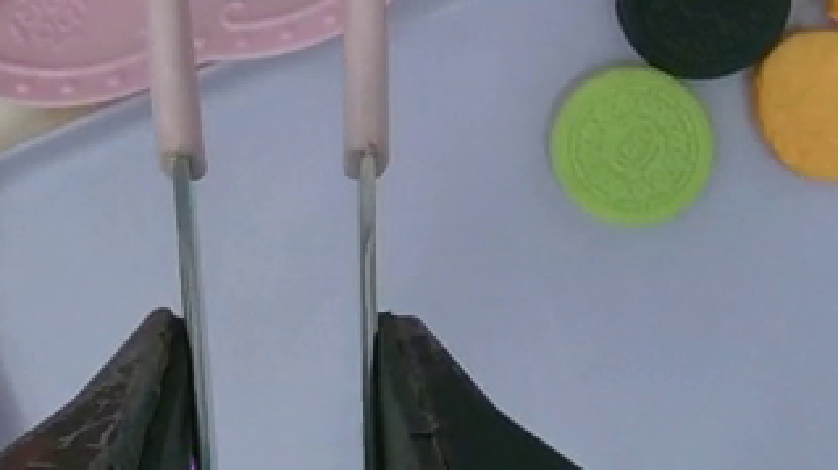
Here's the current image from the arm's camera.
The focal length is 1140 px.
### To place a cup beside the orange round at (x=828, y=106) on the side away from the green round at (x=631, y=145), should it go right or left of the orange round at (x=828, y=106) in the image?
right

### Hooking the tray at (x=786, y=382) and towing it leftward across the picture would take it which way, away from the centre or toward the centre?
toward the centre

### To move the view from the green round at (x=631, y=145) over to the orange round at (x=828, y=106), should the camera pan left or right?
right

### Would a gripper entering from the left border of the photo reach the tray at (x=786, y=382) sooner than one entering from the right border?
no

